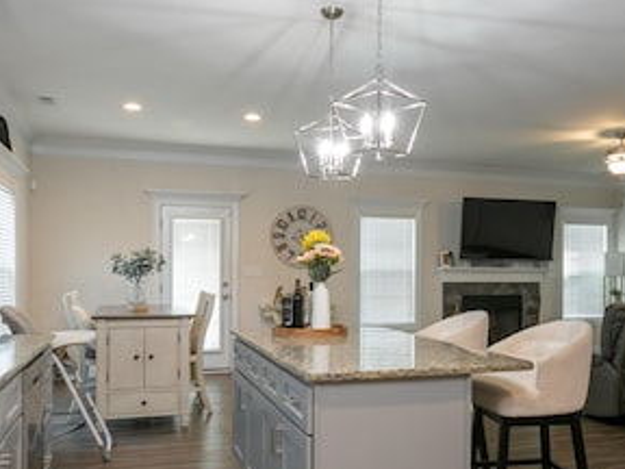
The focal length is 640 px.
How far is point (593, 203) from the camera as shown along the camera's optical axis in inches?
359

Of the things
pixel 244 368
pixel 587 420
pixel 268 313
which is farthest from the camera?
pixel 268 313

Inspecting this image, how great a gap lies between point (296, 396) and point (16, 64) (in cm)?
361

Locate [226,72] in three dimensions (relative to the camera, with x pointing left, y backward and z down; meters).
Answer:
(0.60, -4.87, -1.17)

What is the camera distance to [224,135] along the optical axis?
707cm

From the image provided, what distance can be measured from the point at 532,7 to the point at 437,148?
4060 millimetres

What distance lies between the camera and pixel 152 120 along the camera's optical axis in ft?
21.2

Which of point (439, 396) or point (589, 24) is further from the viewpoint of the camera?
point (589, 24)

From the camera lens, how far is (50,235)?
7489mm

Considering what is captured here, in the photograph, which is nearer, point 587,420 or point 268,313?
point 587,420

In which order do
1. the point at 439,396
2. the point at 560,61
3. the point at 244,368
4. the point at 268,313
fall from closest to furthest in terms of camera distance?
the point at 439,396 < the point at 244,368 < the point at 560,61 < the point at 268,313

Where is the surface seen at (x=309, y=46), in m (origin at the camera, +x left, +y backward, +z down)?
(0.00, -4.25, -1.20)

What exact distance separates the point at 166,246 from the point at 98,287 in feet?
2.84

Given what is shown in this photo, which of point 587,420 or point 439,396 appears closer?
point 439,396

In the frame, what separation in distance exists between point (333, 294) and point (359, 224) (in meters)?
0.96

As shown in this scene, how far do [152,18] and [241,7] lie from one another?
0.57 meters

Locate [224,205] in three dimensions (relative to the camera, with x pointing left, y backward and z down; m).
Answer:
(1.02, -7.91, -0.33)

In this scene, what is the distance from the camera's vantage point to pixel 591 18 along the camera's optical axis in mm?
3603

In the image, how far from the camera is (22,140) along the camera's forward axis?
6.74 metres

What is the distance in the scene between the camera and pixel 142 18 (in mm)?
3903

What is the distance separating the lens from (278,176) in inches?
316

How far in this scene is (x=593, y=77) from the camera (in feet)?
15.3

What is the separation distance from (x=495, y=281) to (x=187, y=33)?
231 inches
